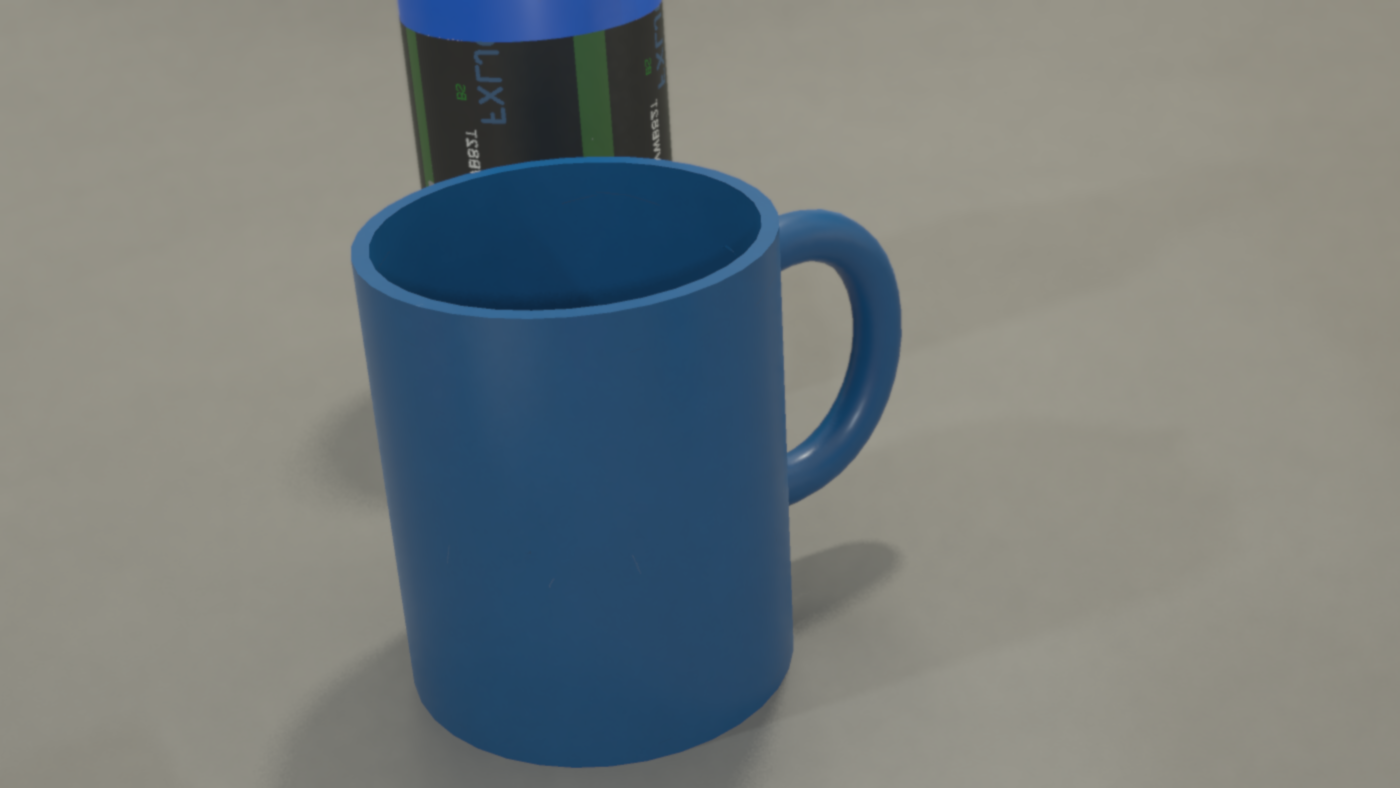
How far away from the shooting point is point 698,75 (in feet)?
2.211

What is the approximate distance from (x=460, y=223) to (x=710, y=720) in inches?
3.99

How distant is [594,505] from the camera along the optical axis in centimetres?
29.3

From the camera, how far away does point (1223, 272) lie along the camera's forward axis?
0.490 metres

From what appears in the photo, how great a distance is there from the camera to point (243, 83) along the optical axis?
0.695 metres

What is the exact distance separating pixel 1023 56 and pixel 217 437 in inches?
14.23

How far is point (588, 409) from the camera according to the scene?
28.5cm

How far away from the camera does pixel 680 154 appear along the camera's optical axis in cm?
59.7

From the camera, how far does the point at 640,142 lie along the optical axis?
0.394 m

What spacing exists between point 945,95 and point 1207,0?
0.516 feet

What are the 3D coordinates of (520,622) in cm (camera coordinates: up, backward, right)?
(-3.8, -30.4, -3.0)

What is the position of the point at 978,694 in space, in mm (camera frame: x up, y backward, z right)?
(-54, -329, 50)

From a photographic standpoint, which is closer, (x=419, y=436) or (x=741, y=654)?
(x=419, y=436)

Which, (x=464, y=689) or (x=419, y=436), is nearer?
(x=419, y=436)

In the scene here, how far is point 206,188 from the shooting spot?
59.1 cm

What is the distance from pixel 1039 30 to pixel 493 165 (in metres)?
0.374

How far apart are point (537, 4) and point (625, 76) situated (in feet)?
0.085

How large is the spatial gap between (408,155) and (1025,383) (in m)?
0.258

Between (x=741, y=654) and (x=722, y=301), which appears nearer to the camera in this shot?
(x=722, y=301)

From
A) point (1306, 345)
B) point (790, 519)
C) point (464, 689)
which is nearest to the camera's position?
point (464, 689)

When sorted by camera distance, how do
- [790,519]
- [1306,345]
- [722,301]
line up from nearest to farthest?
[722,301] < [790,519] < [1306,345]

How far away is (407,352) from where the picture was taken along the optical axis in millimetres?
291

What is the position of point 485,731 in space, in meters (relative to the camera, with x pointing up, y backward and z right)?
(-0.059, -0.319, -0.038)
